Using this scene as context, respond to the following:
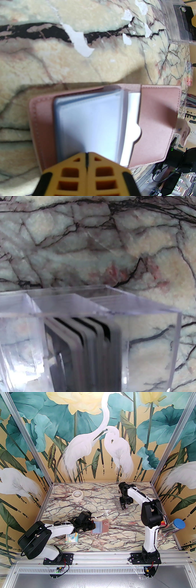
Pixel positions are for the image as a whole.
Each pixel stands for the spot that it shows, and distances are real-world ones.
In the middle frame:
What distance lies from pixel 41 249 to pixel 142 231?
76mm

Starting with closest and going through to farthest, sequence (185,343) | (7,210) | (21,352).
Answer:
1. (7,210)
2. (21,352)
3. (185,343)

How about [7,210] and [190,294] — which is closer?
[7,210]

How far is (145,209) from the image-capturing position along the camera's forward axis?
13.5 cm

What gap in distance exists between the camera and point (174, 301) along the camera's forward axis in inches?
6.07

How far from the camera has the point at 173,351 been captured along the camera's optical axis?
16.6cm

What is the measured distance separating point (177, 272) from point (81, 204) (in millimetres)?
92

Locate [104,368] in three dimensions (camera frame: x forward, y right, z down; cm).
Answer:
(8.6, 0.3, 3.5)

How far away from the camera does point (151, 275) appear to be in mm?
147

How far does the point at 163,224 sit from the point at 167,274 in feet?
0.134

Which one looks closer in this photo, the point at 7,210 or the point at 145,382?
the point at 7,210

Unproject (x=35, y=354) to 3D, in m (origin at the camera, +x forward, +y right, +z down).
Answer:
(0.144, -0.051, 0.048)

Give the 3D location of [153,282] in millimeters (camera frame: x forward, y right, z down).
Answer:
(148, 43, -9)

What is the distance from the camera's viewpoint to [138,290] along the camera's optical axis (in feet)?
0.484

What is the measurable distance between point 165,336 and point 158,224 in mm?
95

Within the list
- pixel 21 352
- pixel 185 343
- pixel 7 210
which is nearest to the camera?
pixel 7 210

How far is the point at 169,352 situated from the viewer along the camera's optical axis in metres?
0.165

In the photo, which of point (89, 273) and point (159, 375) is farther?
point (159, 375)

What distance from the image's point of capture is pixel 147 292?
0.149 metres

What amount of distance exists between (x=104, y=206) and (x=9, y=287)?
91 mm

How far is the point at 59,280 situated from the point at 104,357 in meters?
0.071

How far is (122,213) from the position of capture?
133 millimetres

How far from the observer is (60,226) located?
0.422 feet
